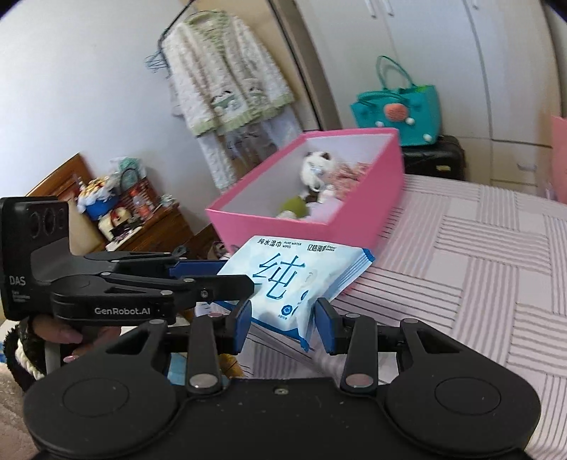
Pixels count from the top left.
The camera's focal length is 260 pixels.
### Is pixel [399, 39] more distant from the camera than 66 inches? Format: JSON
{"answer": false}

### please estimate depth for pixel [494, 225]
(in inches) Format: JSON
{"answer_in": 11}

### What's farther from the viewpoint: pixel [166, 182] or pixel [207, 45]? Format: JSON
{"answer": "pixel [166, 182]"}

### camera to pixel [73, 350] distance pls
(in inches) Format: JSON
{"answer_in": 6}

